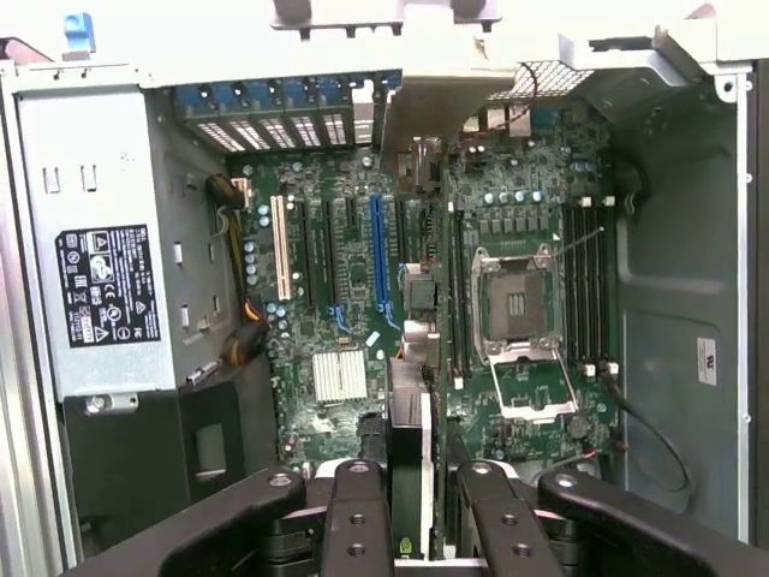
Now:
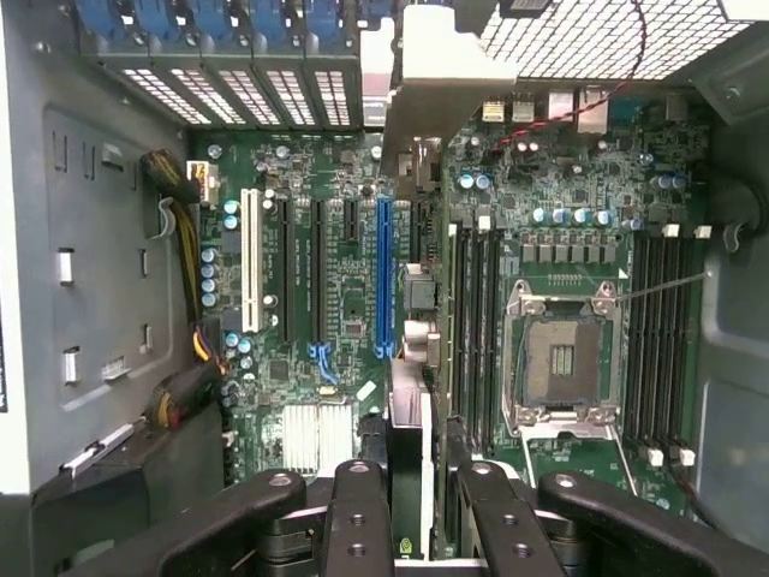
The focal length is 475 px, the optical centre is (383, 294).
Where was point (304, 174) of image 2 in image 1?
[315, 182]
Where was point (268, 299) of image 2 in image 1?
[296, 275]
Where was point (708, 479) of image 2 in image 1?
[630, 384]
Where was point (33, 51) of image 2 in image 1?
[157, 121]
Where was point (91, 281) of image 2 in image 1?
[189, 263]
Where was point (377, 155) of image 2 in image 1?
[367, 163]
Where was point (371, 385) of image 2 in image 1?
[376, 334]
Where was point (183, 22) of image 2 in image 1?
[239, 93]
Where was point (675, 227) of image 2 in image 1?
[588, 199]
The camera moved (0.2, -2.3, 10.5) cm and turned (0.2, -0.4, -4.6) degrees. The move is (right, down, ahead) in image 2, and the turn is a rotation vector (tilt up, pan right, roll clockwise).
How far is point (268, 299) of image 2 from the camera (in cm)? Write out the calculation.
Match in image 1: (296, 275)
Lens distortion: small
With the camera's turn undone = (296, 275) rotated by (-0.2, 0.4, 4.6) degrees = (301, 270)
Shift in x = 301 - 268 = 33 px
Pixels from centre = 301 - 383 = -82 px
Depth = (focal length × move right - pixels from centre × move ahead) / shift = (475 × 0.2 - (-82) × 10.5) / 33 = (95 - (-861)) / 33 = 956 / 33 = 29.0 cm
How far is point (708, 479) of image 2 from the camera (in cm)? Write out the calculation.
Match in image 1: (630, 384)
Lens distortion: small
With the camera's turn undone = (630, 384) rotated by (-0.2, 0.4, 4.6) degrees = (626, 406)
Shift in x = 626 - 708 = -82 px
Pixels from centre = 626 - 383 = 243 px
Depth = (focal length × move right - pixels from centre × move ahead) / shift = (475 × 0.2 - 243 × 10.5) / (-82) = (95 - 2551.5) / (-82) = -2456.5 / (-82) = 30.0 cm
